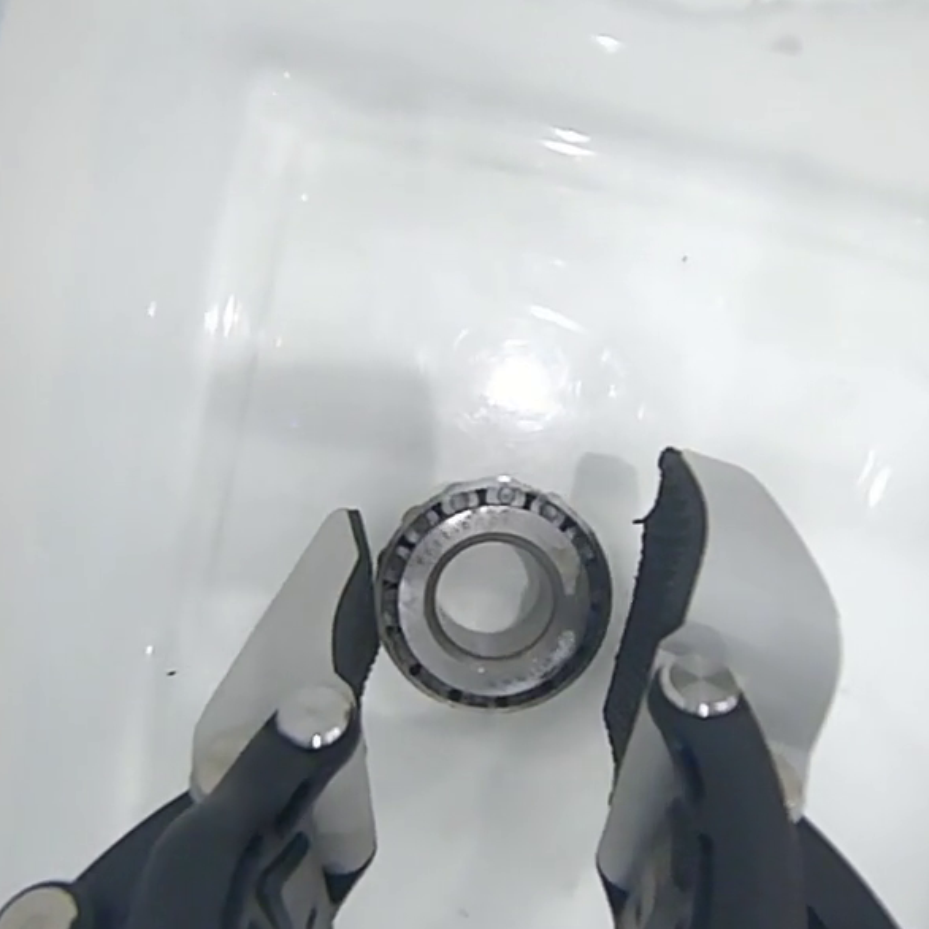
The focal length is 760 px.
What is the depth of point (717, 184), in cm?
12.8
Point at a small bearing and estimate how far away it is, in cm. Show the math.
Location: (492, 617)
Edges: (495, 481), (495, 709)
Size in pixels = 709 - 481 = 228 px
Real size: about 3.7 cm
Distance from the camera = focal length * real size / size in pixels = 760 * 3.7 / 228 = 12.3 cm
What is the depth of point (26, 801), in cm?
13.8
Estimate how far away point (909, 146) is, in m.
0.128
